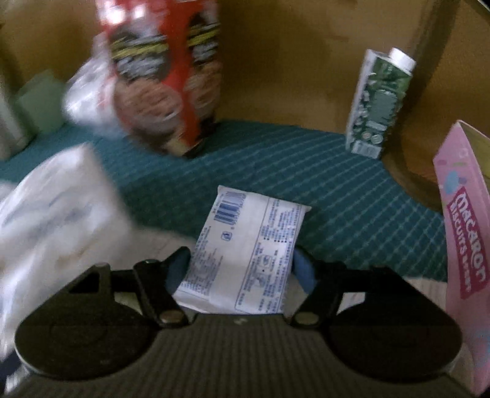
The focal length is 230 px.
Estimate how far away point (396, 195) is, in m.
0.189
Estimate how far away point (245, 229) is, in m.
0.138
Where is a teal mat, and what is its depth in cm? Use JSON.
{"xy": [352, 189], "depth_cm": 19.4}
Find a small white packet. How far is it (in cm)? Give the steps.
Pixel: (245, 250)
Edge pixels: (196, 243), (290, 269)
Span in pixels = √((290 - 196)² + (269 - 243)²) = 98 px
Real span ≈ 5.8 cm
Depth = focal length × real span / span in pixels = 230 × 5.8 / 98 = 13.6 cm
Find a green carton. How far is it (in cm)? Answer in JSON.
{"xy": [379, 103], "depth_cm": 18.1}
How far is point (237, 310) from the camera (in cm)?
11.2
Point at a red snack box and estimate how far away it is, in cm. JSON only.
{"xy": [171, 76], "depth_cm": 15.4}
